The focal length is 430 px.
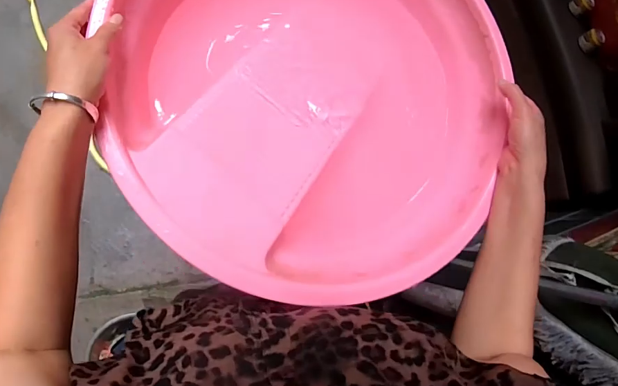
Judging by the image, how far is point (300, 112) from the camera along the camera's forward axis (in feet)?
1.575

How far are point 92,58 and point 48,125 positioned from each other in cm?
6.8

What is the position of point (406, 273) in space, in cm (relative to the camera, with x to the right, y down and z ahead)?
(10.3, 8.4, 43.2)

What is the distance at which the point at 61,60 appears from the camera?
0.985 feet

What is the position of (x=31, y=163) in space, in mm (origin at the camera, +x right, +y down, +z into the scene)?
(-216, -22, 282)

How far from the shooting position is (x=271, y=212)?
0.428 m

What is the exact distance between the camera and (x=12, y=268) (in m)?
0.270

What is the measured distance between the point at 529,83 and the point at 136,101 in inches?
59.42

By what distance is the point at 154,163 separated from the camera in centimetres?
37.4

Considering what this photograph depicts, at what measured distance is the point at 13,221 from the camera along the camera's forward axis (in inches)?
10.94

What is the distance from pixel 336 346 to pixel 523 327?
0.790 ft

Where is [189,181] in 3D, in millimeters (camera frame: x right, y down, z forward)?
(-112, -11, 388)

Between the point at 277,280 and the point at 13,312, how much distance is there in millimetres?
236

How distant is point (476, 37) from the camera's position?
50.6cm

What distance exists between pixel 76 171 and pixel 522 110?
45.5 centimetres

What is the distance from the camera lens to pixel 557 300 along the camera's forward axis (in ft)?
2.269

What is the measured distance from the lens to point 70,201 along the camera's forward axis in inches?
12.43
